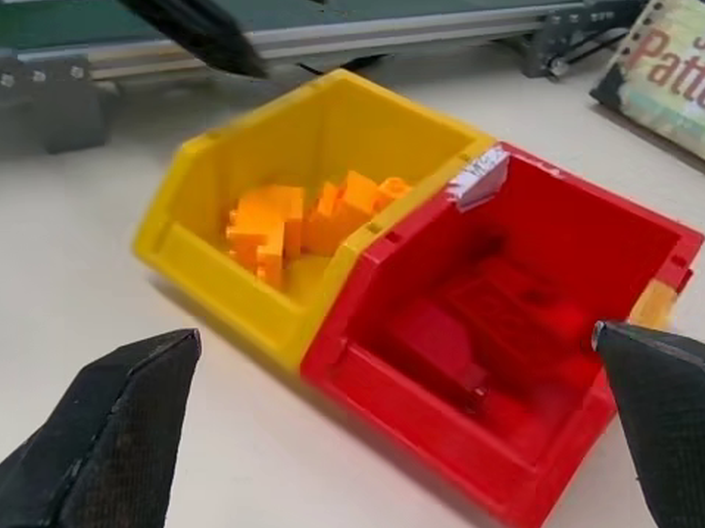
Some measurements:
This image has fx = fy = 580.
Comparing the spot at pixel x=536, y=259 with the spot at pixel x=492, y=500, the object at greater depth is the spot at pixel x=536, y=259.
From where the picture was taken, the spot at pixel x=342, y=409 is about 11.2 in away.
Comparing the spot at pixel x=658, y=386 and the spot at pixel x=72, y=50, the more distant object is the spot at pixel x=72, y=50.
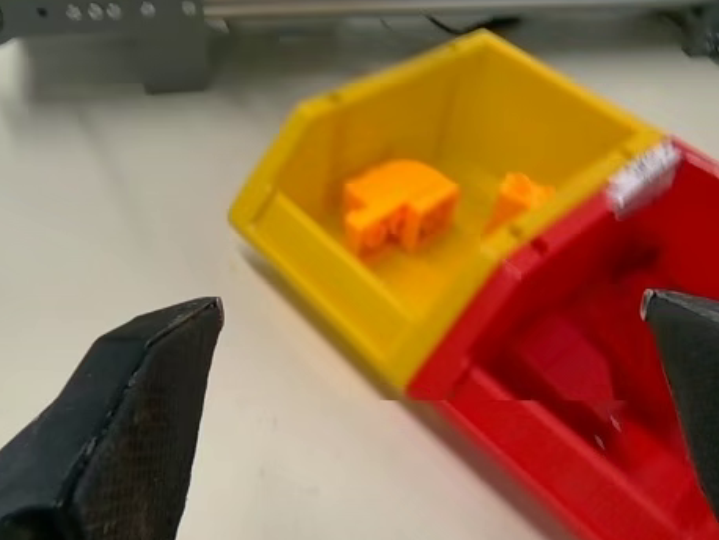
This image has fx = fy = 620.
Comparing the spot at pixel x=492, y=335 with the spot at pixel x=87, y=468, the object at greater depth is the spot at pixel x=492, y=335.
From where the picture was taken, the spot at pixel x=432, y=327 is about 9.2 in away.
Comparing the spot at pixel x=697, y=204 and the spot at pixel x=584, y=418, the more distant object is the spot at pixel x=697, y=204.
